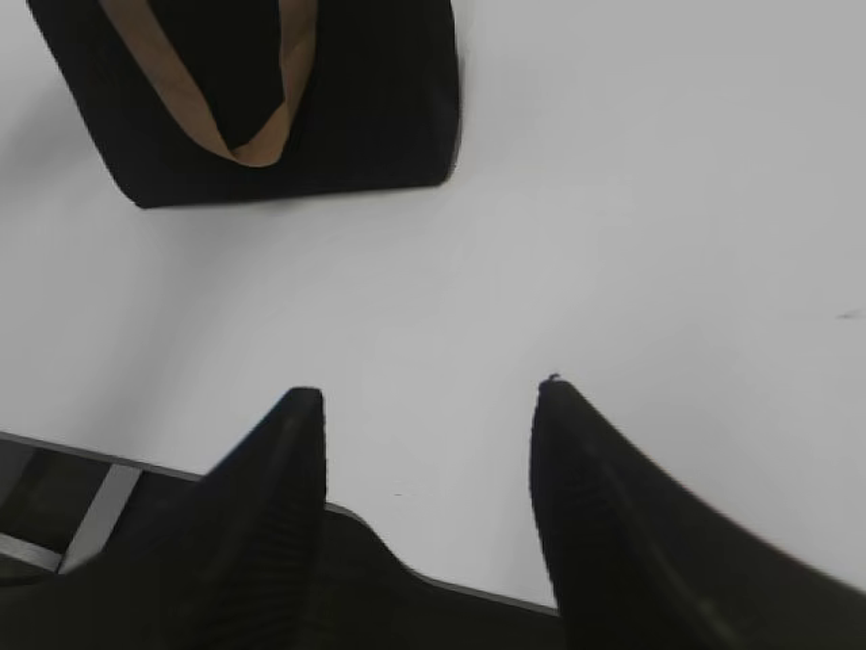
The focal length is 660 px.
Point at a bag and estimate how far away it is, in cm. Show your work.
Position in the image: (211, 100)
Edge pixels: (77, 103), (458, 103)
Size in the image = 458 - 77 = 381 px
Actual size ~ 24.0 cm
Depth = focal length * actual size / size in the image = 660 * 24.0 / 381 = 41.6 cm
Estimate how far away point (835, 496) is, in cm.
29.1
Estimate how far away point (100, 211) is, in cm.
48.0
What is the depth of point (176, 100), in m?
0.40
